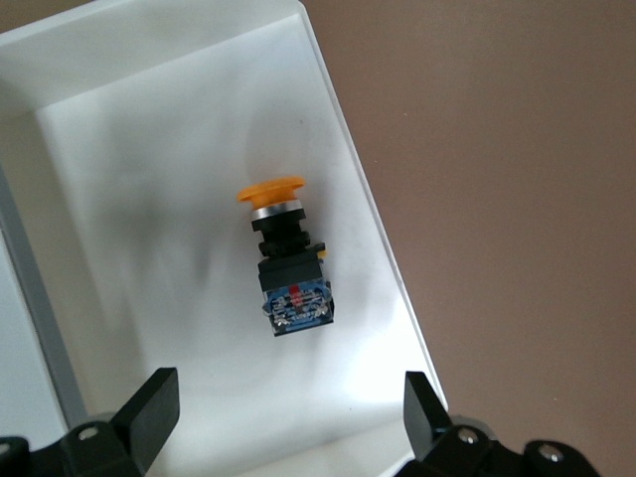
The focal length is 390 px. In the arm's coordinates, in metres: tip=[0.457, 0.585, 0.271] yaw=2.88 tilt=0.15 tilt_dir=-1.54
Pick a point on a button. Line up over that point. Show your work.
Button: pixel (287, 260)
Going straight down, the gripper lands at: (306, 343)
Error right in the image ~ -0.007 m
Error up in the image ~ 0.050 m
Image right, in the arm's axes = (cos(yaw), sin(yaw)) = (cos(2.88), sin(2.88)) = (-0.966, 0.259)
Image up, in the arm's axes = (-sin(yaw), cos(yaw)) = (-0.259, -0.966)
Move = error right * image right + error up * image up = -0.007 * (-0.966, 0.259) + 0.050 * (-0.259, -0.966) = (-0.006, -0.050) m
New position = tip + move = (0.457, 0.585) + (-0.006, -0.050) = (0.451, 0.535) m
Length of the move = sqrt((-0.006)**2 + (-0.050)**2) = 0.050 m
Already lined up (within 0.02 m)? 0.050 >= 0.02, so no
